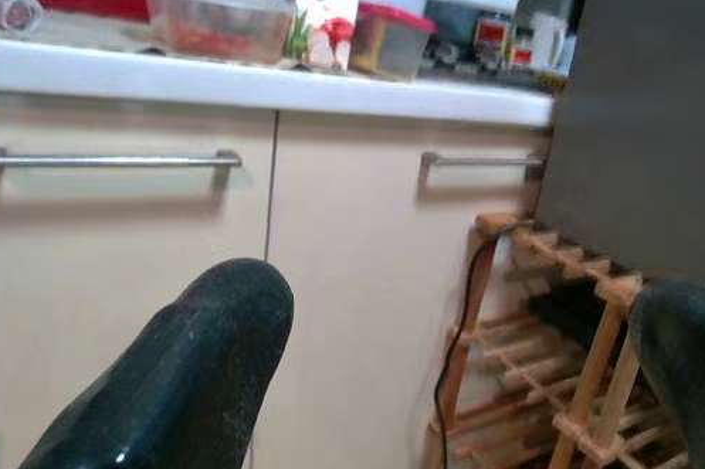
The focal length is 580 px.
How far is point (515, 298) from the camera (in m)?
0.925
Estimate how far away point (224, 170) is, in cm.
58.8
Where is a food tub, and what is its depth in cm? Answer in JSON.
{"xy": [221, 24], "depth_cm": 54.5}
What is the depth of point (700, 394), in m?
0.083
